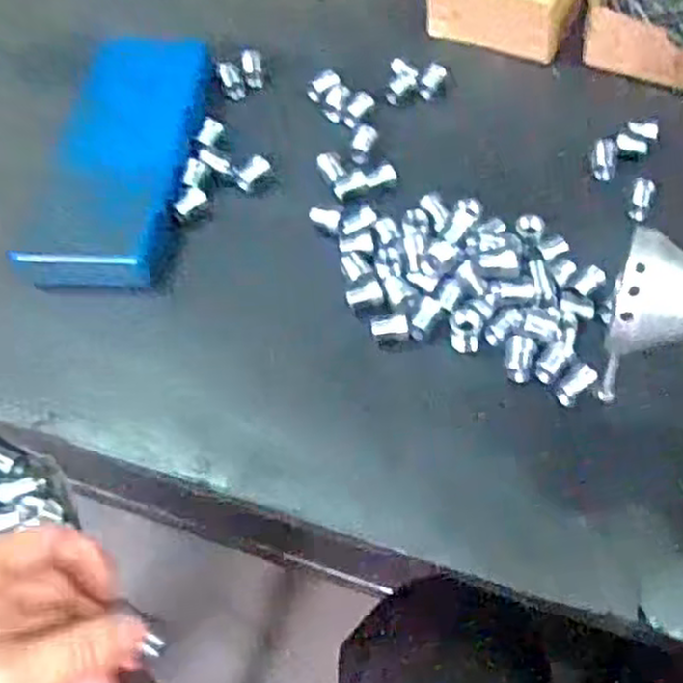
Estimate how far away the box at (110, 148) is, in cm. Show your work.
Endpoints: (178, 40), (75, 289)
True span ≈ 20.5 cm
Span in the image = √((178 - 75)² + (289 - 40)²) = 269 px
Focal length ≈ 760 px
Depth = focal length · true span / span in the image = 760 · 20.5 / 269 = 57.9 cm
